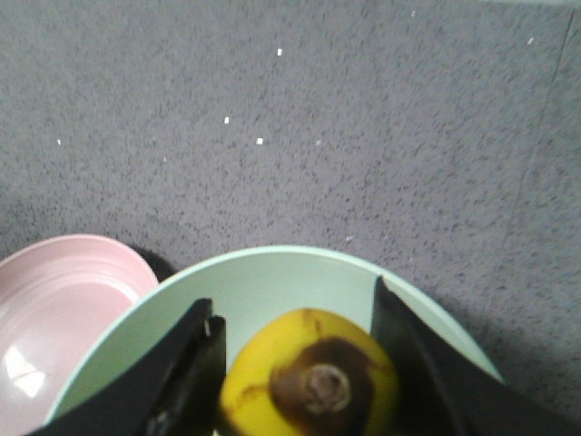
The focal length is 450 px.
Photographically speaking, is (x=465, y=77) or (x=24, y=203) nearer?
(x=465, y=77)

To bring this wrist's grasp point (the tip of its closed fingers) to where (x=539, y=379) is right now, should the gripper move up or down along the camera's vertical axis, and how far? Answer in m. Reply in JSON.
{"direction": "down", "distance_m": 0.062}

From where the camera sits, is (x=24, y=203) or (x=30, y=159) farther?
(x=30, y=159)

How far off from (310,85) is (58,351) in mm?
299

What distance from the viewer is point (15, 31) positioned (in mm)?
610

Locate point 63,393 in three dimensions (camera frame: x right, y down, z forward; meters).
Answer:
(-0.101, 0.084, 0.204)

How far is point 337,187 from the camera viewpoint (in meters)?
0.35

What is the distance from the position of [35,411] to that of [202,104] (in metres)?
0.29

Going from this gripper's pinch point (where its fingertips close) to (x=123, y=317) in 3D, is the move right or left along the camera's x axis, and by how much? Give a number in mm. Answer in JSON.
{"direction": "left", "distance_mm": 82}

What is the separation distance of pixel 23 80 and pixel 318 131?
38.5 centimetres

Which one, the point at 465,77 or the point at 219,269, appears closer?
the point at 219,269

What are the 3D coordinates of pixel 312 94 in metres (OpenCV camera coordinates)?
(0.023, -0.104, 0.409)

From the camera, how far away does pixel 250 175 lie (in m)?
0.37

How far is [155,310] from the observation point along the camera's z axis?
22.2cm

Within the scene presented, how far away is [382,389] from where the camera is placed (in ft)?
0.25

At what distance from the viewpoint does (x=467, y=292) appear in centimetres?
28.0

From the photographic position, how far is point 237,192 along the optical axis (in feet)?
1.21

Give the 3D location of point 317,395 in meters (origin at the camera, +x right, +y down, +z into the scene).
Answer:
(0.005, 0.031, 0.075)

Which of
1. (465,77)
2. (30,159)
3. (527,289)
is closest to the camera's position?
(527,289)

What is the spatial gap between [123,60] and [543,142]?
0.43 m

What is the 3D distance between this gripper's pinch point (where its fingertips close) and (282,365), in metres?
0.04

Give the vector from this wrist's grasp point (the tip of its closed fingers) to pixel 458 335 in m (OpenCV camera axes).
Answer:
(0.062, 0.017, 0.056)

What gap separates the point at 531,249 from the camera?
0.28 m

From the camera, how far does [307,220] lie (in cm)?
33.7

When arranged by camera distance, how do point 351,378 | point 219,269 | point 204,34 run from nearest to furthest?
point 351,378 → point 219,269 → point 204,34

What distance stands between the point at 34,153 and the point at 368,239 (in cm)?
35.5

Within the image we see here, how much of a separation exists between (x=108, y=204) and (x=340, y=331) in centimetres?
34.8
